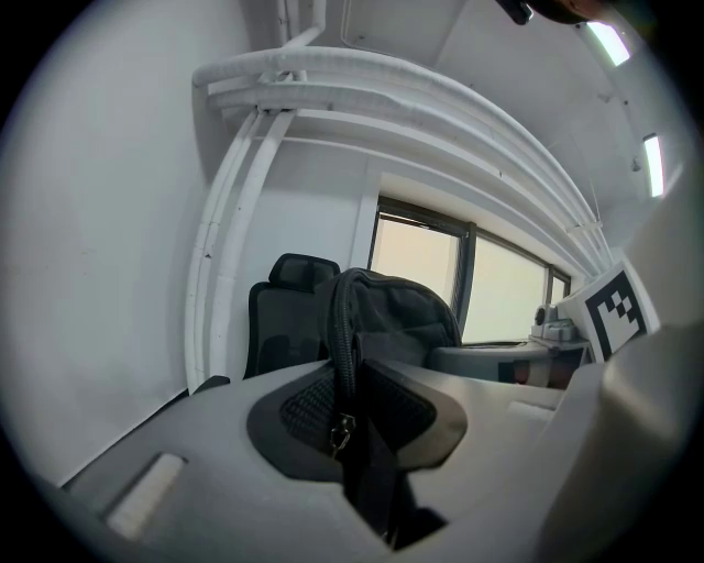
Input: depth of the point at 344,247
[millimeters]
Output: 903
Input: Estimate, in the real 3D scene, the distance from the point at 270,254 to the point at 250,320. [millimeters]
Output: 368
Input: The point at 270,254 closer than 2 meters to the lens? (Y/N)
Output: Y.
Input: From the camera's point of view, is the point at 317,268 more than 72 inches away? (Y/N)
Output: N.
